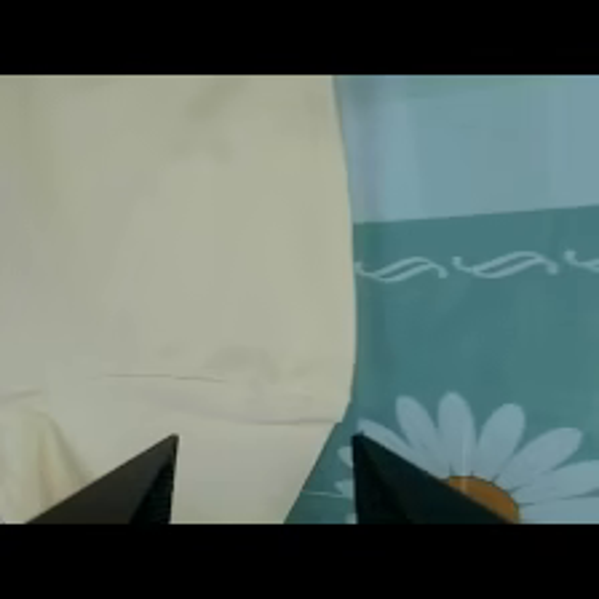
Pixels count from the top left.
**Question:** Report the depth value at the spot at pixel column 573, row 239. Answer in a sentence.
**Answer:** Measured from the camera, the spot at pixel column 573, row 239 is 21.2 centimeters away.

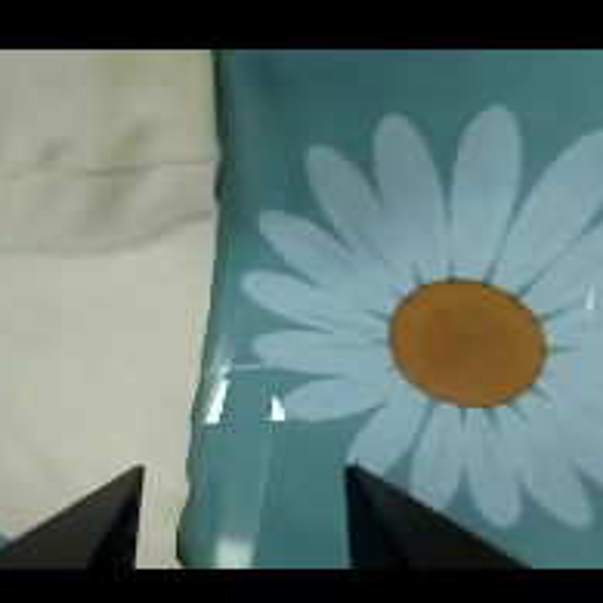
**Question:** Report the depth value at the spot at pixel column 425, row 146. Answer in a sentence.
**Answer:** Measured from the camera, the spot at pixel column 425, row 146 is 17.6 centimeters away.

